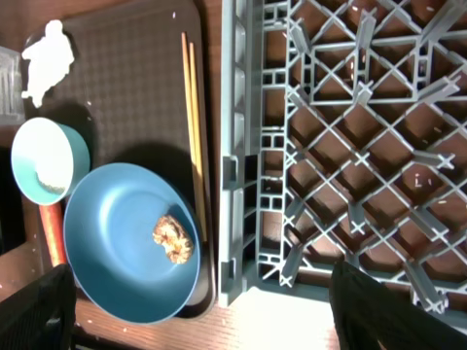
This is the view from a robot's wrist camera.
Question: Which way — right or left — should the gripper move to line up with the carrot near (51, 214)?
A: left B: right
Answer: A

Question: To be placed on the carrot near (51, 214), does the black tray near (116, 100) have to go down or up in the frame?
A: up B: down
Answer: B

Question: I need the black tray near (116, 100) lined up with the gripper without moving the gripper. Should I move it left or right, as it appears in the image?
A: right B: left
Answer: A

Question: i'm wondering: would 0.69 m forward take the fingertips past the carrot near (51, 214)?
A: No B: Yes
Answer: B

